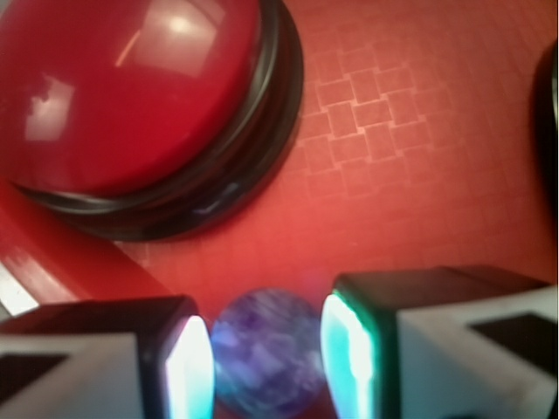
Could you estimate how far pixel (403, 164) is from the camera (cm)? Use a full sentence.
Pixel (403, 164) has a depth from the camera of 7.1 centimeters.
I need to know: is pixel (401, 150) over 10 centimeters from the camera?
no
4 centimeters: is pixel (176, 285) farther than that from the camera?
yes
Compute the norm of the vector from pixel (529, 63) to pixel (224, 303). Use cm. Use a full sentence.
From pixel (529, 63) to pixel (224, 303) it is 10.6 centimeters.
What is the distance between the camera and pixel (57, 291) (cm)? Use a full sentence.
The distance from the camera to pixel (57, 291) is 6.6 centimeters.
I'd like the distance from the camera to pixel (529, 63). Use cm. Use a full sentence.
The distance from the camera to pixel (529, 63) comes out to 7.0 centimeters.
does pixel (224, 303) exceed 20 centimeters in distance from the camera
no
